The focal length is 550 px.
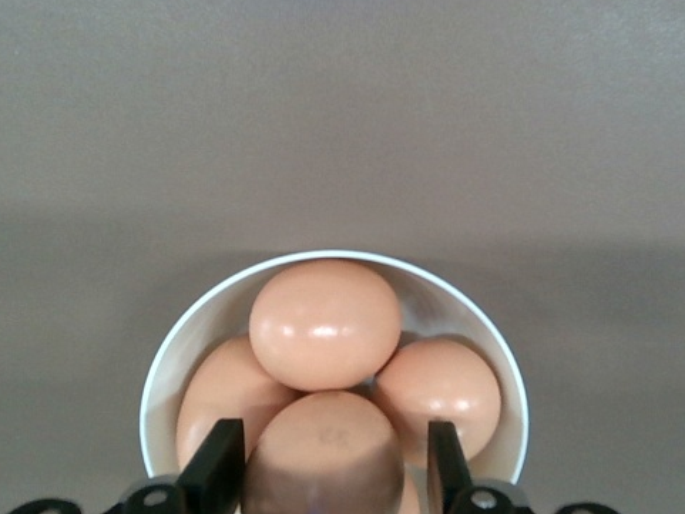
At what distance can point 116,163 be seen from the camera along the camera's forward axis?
19.8 cm

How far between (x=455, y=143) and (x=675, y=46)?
0.084 meters

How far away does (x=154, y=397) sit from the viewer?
172 millimetres

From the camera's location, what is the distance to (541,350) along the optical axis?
0.211 meters

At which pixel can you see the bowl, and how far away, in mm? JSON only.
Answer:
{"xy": [163, 380], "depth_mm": 175}

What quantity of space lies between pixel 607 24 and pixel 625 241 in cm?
7.8

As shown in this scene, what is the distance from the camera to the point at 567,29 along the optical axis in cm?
18.4

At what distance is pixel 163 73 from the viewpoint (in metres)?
0.191

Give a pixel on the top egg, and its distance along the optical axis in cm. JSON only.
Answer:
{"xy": [322, 474], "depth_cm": 13.8}

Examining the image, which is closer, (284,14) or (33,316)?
(284,14)

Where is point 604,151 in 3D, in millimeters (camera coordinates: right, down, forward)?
(95, -38, 193)

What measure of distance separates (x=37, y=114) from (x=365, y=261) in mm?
124

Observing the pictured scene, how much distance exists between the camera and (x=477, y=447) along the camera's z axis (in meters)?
0.170

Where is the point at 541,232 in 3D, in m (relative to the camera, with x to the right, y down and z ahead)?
(0.074, -0.009, 0.200)

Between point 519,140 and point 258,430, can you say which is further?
point 519,140

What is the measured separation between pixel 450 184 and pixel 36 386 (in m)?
0.176

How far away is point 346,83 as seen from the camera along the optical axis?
19.0 cm

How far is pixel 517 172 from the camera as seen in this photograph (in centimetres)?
19.5

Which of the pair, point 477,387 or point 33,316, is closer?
point 477,387
